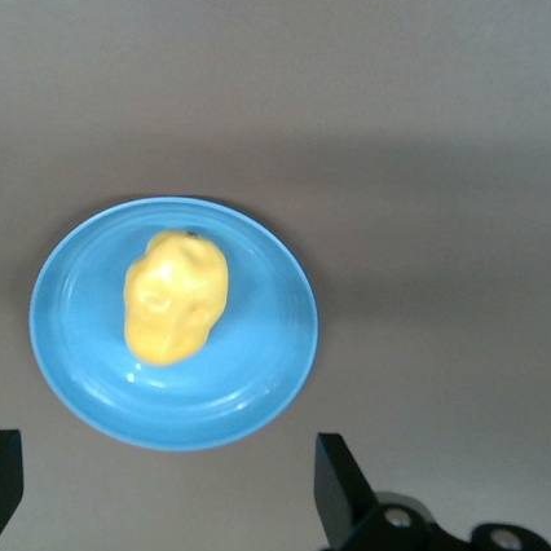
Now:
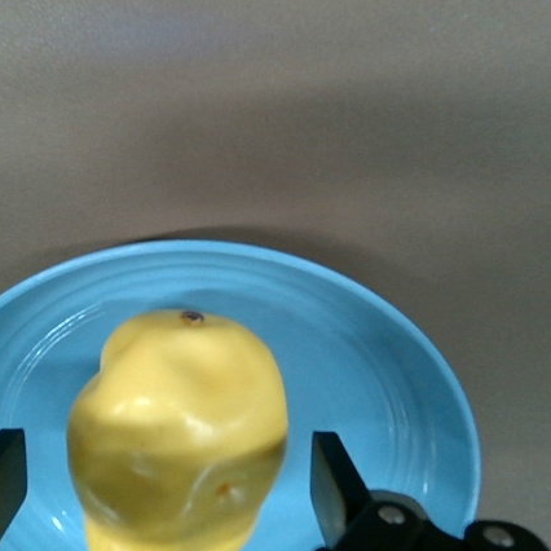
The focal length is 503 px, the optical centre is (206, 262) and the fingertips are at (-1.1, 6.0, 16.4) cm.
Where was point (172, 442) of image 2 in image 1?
[177, 285]
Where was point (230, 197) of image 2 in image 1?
[218, 182]
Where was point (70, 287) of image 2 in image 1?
[132, 214]
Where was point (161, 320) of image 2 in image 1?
[178, 232]
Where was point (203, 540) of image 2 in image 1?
[183, 331]
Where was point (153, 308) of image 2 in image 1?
[172, 229]
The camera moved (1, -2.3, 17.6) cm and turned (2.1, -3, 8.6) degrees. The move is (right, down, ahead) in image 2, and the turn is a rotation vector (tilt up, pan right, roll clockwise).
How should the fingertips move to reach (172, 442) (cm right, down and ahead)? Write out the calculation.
Match in image 1: (177, 285)
Lens distortion: small
With the camera's turn undone = (177, 285) rotated by (-2.1, 3, -8.6) degrees = (208, 306)
Parallax in y = 306 - 442 = -136 px
Pixels from centre = 306 - 262 = 44 px
Depth = (focal length * move down - pixels from centre * move ahead) / parallax = (503 * (-2.3) - 44 * 17.6) / (-136) = (-1156.9 - 774.4) / (-136) = -1931.3 / (-136) = 14.2 cm
Right of the camera = (x - centre x) * depth / focal length = (172 - 206) * 14.2 / 503 = -1.0 cm
Down from the camera = (y - centre y) * depth / focal length = (442 - 262) * 14.2 / 503 = 5.1 cm
Offset = (right, down, depth) - fingertips = (-1.0, 5.1, 14.2) - (-1.1, 6.0, 16.4) = (0.1, -0.9, -2.2) cm
Between the fingers? maybe
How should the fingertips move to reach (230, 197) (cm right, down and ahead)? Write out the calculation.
Match in image 1: (218, 182)
Lens distortion: small
With the camera's turn undone = (218, 182) rotated by (-2.1, 3, -8.6) degrees = (233, 198)
Parallax in x = 233 - 230 = 3 px, too small to triangulate
Depth by eye ≈ 17.0 cm
Right of the camera = (x - centre x) * depth / focal length = (230 - 206) * 17.0 / 503 = 0.8 cm
Down from the camera = (y - centre y) * depth / focal length = (197 - 262) * 17.0 / 503 = -2.2 cm
Offset = (right, down, depth) - fingertips = (0.8, -2.2, 17.0) - (-1.1, 6.0, 16.4) = (1.9, -8.2, 0.6) cm
Between the fingers? no
